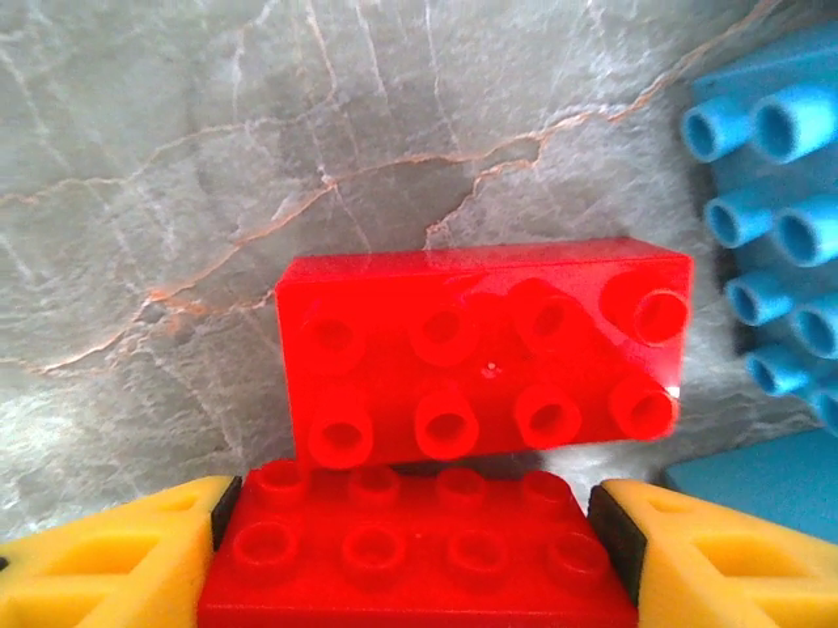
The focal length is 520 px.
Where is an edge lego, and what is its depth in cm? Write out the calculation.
Position in the image: (417, 556)
Opposite edges: (223, 544), (599, 544)
Size in the image = 599 − 223 = 376 px
True size ≈ 5.8 cm
Distance = focal length × true size ÷ size in the image = 520 × 5.8 ÷ 376 = 8.0 cm
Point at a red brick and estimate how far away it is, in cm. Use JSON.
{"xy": [394, 569], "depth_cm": 7.3}
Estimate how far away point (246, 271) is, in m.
0.091
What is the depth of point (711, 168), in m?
0.092
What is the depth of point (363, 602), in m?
0.070
